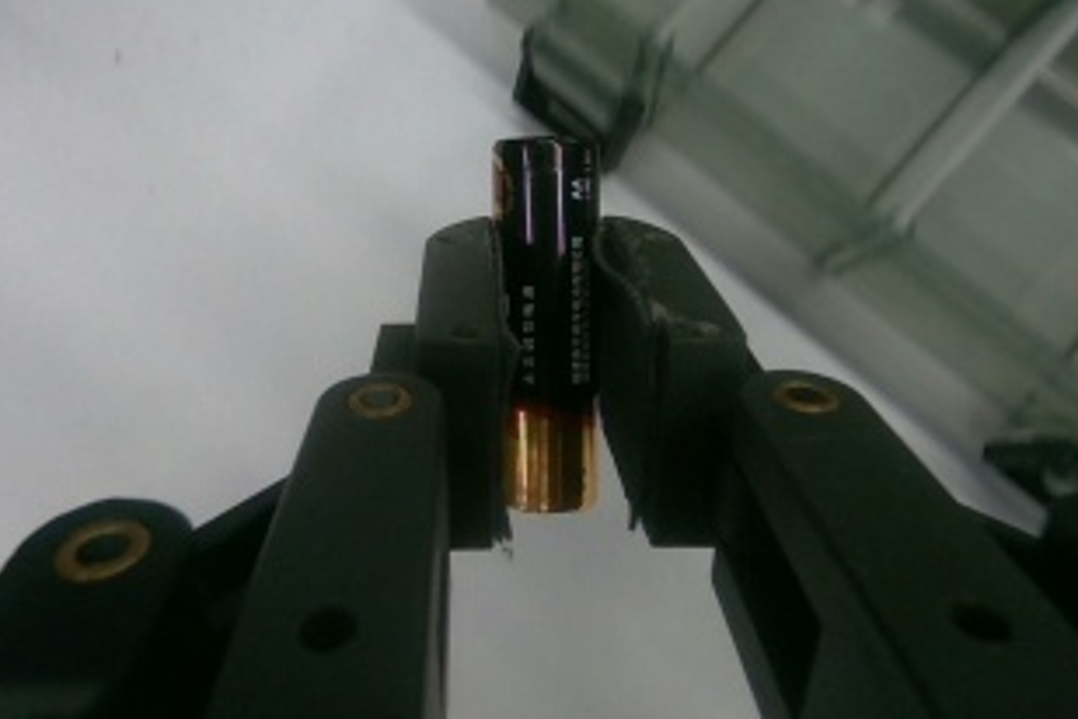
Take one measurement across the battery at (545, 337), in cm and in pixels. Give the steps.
Physical size ≈ 4.7 cm
Edge pixels: (545, 137), (545, 511)
Size in the image = 511 − 137 = 374 px
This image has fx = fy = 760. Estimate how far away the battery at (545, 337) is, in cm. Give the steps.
Distance = focal length × physical size / size in the image = 760 × 4.7 / 374 = 9.6 cm
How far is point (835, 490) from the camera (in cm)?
6.0
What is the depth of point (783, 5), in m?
0.166
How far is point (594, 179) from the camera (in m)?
0.097
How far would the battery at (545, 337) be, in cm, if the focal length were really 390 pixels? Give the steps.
Distance = focal length × physical size / size in the image = 390 × 4.7 / 374 = 4.9 cm
